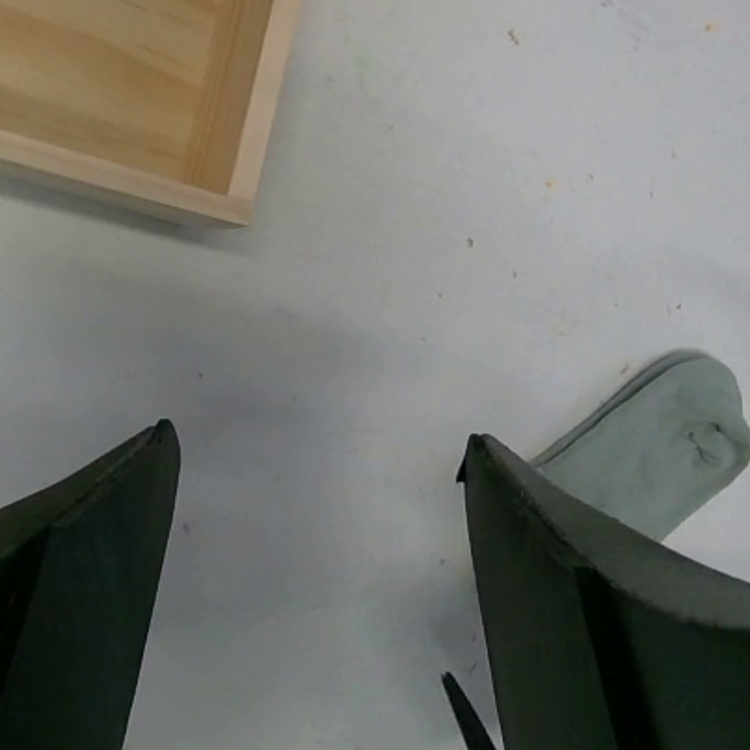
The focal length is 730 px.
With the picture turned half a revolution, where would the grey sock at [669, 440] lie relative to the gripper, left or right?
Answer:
left
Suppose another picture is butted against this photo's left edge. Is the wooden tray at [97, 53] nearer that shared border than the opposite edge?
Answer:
yes
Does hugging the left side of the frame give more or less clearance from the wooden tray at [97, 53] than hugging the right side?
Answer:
less
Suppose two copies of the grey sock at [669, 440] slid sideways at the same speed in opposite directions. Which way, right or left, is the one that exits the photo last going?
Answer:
left
